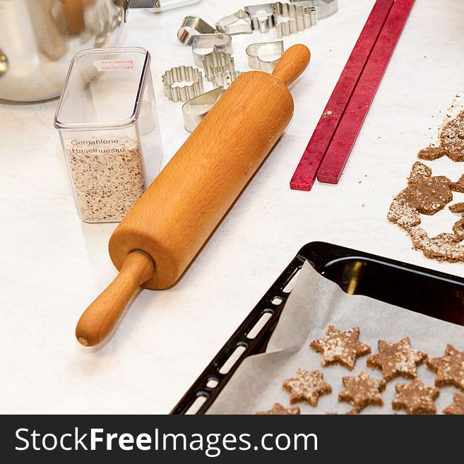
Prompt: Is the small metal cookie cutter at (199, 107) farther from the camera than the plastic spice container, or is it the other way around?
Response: small metal cookie cutter

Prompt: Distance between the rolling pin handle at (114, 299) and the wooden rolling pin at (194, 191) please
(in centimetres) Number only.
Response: 13.1

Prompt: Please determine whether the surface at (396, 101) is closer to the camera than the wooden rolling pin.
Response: Nope.

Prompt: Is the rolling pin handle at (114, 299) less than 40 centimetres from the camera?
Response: Nope.

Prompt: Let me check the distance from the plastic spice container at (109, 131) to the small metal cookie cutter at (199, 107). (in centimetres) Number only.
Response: 19.6

